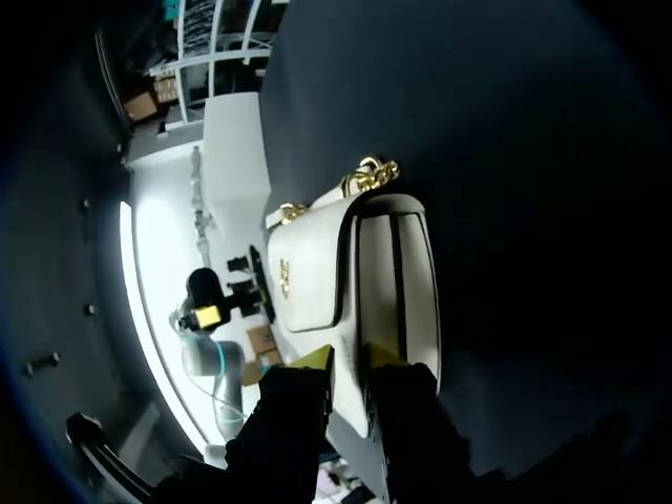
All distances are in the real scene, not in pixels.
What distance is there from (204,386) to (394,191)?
9.670 ft

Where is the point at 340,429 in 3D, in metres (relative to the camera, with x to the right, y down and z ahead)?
(-0.018, 0.442, 0.463)

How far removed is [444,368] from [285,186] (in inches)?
13.11

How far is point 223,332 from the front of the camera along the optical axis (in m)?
2.26

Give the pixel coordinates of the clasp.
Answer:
(282, 276)

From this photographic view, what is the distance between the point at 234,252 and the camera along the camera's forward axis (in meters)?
2.31

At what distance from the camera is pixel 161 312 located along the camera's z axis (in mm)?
1883

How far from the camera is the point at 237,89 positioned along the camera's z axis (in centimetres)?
123.8

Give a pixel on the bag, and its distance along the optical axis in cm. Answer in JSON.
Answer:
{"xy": [336, 274], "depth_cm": 10.4}

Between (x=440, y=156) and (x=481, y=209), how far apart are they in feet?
0.11

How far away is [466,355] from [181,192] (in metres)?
3.09

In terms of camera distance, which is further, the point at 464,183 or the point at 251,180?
the point at 251,180

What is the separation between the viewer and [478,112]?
0.07 meters

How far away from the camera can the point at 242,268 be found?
1.91 m

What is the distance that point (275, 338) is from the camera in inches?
95.99

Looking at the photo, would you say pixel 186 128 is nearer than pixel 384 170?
No

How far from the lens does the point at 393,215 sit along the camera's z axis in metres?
0.12

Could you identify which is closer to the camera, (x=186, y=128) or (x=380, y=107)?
(x=380, y=107)

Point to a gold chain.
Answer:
(370, 172)

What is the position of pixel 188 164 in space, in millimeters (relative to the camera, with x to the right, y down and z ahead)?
(-2114, -1290, 2201)
